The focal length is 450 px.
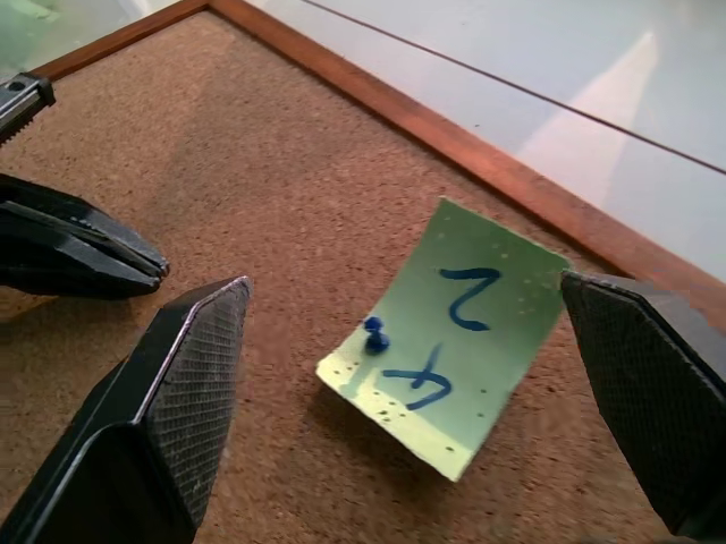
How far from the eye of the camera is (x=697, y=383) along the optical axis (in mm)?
61

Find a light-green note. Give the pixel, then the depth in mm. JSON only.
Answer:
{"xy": [454, 339], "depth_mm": 139}

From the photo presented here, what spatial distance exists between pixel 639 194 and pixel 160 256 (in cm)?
19.0

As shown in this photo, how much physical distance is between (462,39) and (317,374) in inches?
8.53

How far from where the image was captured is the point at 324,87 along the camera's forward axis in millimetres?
223

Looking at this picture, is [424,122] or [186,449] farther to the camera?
[424,122]

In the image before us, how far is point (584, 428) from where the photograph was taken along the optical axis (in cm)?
12.3

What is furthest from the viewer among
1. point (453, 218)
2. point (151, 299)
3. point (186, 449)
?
point (151, 299)

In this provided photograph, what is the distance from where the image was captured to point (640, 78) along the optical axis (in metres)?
0.224

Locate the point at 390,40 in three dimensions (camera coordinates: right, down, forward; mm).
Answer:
(20, -136, 260)

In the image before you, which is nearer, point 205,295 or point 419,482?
point 205,295

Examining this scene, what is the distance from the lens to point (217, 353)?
81 millimetres

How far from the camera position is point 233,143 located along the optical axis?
208mm

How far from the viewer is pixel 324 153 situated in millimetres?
197

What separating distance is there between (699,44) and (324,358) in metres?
0.259

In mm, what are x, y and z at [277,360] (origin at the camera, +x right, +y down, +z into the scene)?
(-26, 29, 145)

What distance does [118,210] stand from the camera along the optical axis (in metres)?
0.191

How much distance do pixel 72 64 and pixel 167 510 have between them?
0.281 metres
